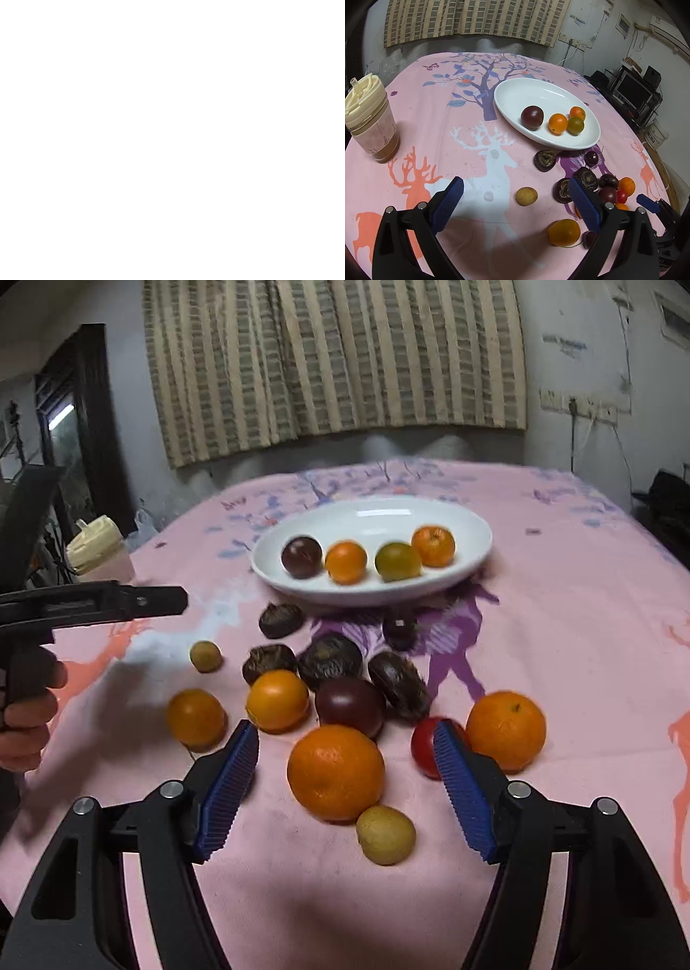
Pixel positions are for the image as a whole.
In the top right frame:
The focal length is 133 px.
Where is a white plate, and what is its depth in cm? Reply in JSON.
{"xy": [517, 95], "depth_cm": 32.0}
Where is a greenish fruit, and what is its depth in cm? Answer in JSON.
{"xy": [575, 125], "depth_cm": 24.8}
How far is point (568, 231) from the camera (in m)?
0.12
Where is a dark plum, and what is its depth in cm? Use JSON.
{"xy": [531, 115], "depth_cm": 22.3}
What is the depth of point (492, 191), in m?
0.16
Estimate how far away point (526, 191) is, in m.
0.15
